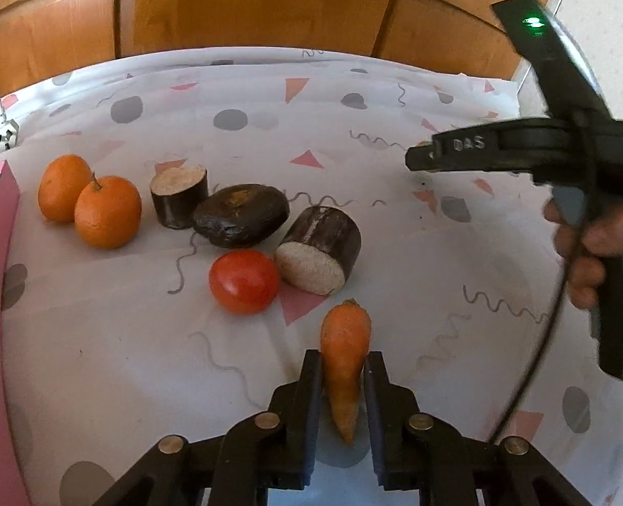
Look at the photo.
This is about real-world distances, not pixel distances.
Find the distance between point column 468, row 423 and point column 221, row 113.
Answer:
~29.3 centimetres
Give me the depth of point column 140, row 258.
Answer:
~14.4 centimetres
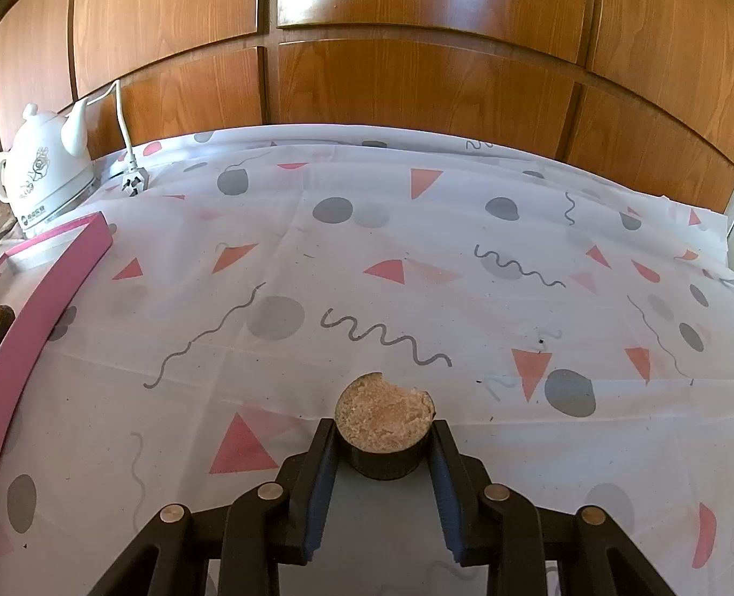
Find the distance between point column 634, row 190 and point column 375, row 188.
Answer:
~40.2 centimetres
Give me the depth of point column 567, row 385.
Answer:
~13.7 centimetres
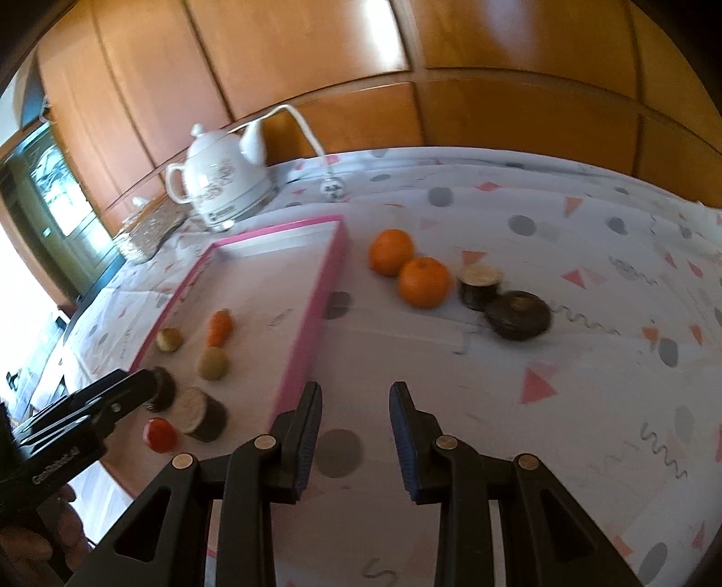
Find the distance between point column 320, row 87 and point column 398, row 235.
Answer:
~35.6 centimetres
Give me the depth of point column 491, row 176.
Answer:
~31.9 centimetres
